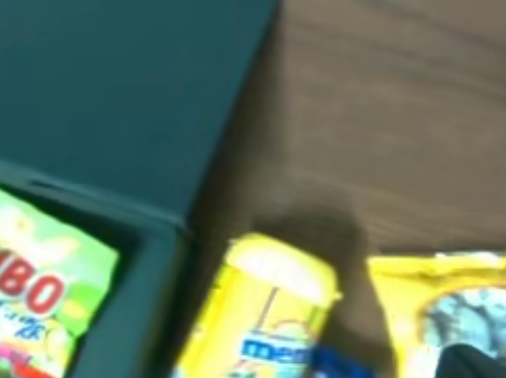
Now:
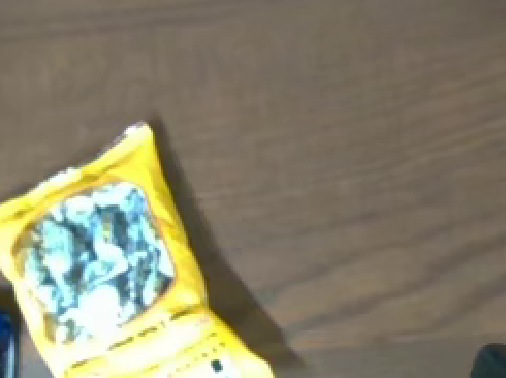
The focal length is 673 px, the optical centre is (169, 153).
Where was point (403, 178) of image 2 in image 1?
out of view
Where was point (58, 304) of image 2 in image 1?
out of view
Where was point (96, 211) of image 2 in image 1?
out of view
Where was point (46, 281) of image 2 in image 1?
hidden
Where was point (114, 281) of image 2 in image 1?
out of view
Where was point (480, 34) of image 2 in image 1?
out of view
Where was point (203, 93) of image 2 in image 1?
out of view
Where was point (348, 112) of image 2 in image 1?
out of view
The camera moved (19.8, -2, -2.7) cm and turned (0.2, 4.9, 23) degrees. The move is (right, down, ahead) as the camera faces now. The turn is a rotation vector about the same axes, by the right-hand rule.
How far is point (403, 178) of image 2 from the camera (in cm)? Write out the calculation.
Same point in image 1: out of view, so can't triangulate
Depth by eye ≈ 35.9 cm
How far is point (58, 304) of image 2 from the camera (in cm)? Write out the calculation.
Same point in image 1: out of view, so can't triangulate
Depth by eye ≈ 34.8 cm
